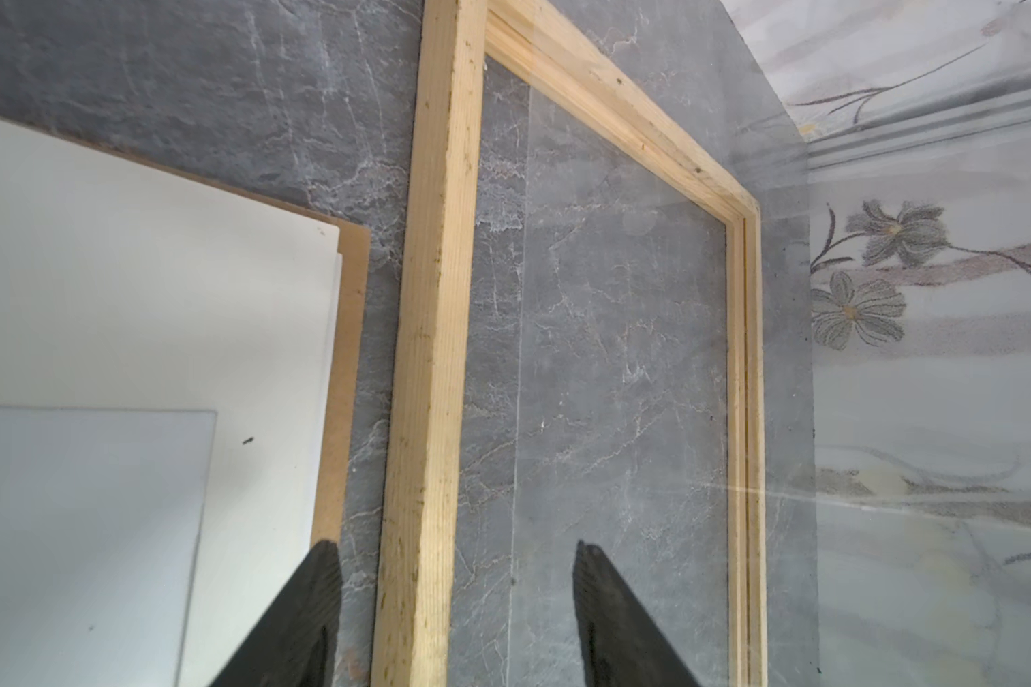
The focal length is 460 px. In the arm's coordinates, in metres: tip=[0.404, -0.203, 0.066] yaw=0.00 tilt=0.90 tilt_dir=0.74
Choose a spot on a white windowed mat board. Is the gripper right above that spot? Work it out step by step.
White windowed mat board: at (11, 268)
Going straight down, the gripper lands at: (328, 502)
Gap right in the picture ≈ -0.069 m
Gap up in the picture ≈ 0.057 m
Picture right, in the arm's axes = (cos(yaw), sin(yaw)) = (cos(0.00), sin(0.00)) = (1.000, 0.000)
Picture up, in the arm's axes = (-sin(yaw), cos(yaw)) = (0.000, 1.000)
Move = gap right × picture right + gap up × picture up = -0.069 × (1.000, 0.000) + 0.057 × (0.000, 1.000) = (-0.069, 0.057) m
Target = tip + move = (0.404, -0.203) + (-0.069, 0.057) = (0.335, -0.146) m
Length of the move = √((-0.069)² + 0.057²) = 0.089 m
Lined up (within 0.02 m)? 0.089 ≥ 0.02, so no
